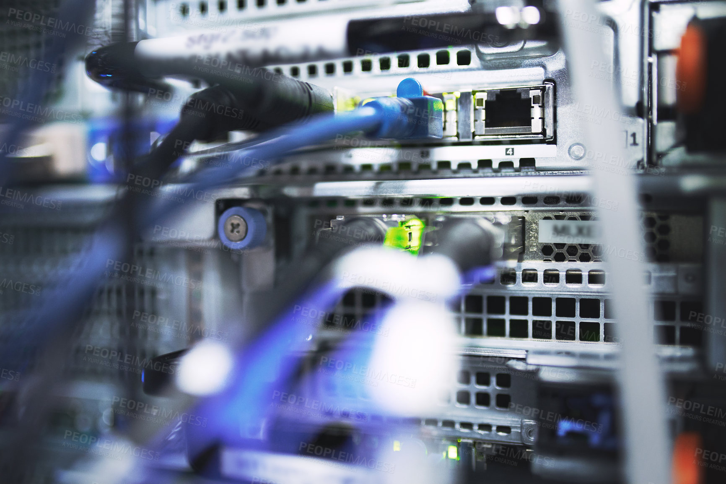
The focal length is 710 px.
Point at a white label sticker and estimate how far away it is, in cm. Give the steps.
Pixel: (570, 232)
Opposite edges: (539, 231), (600, 232)
Span in the image = sqrt((600 - 539)^2 + (232 - 231)^2) = 61 px
Physical span ≈ 1.5 cm
Distance = focal length * physical span / span in the image = 710 * 1.5 / 61 = 17.5 cm
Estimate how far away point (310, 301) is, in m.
0.175
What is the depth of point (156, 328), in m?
0.216
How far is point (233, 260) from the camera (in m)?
0.209
